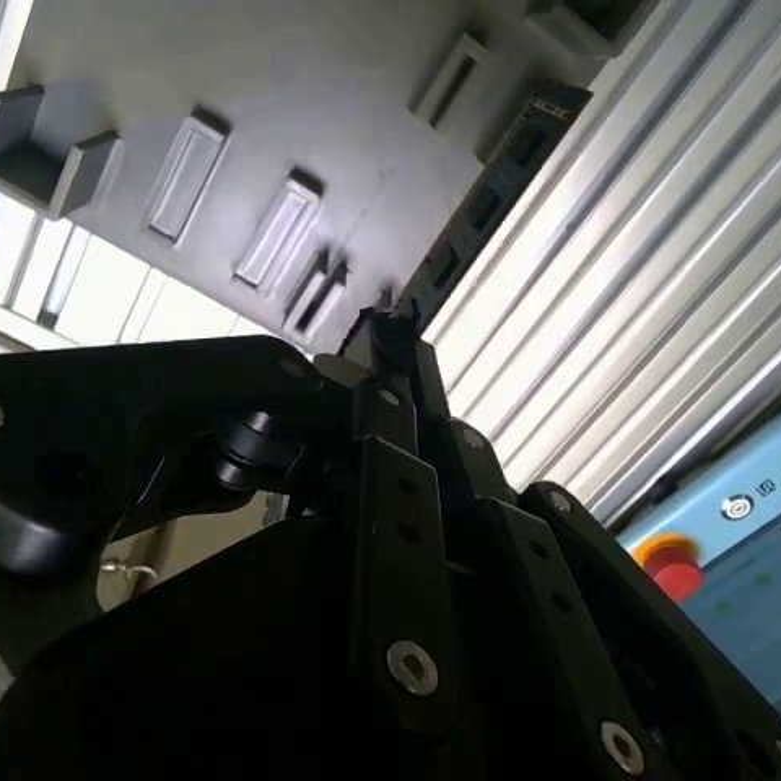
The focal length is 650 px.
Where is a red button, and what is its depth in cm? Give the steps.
Pixel: (674, 568)
Edge pixels: (659, 549), (696, 592)
Size in pixels = sqrt((696 - 659)^2 + (592 - 549)^2) = 57 px
True size ≈ 3.0 cm
Distance from the camera = focal length * true size / size in pixels = 650 * 3.0 / 57 = 34.2 cm
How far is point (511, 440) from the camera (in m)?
0.365
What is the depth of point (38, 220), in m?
0.301
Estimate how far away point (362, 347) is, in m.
0.154
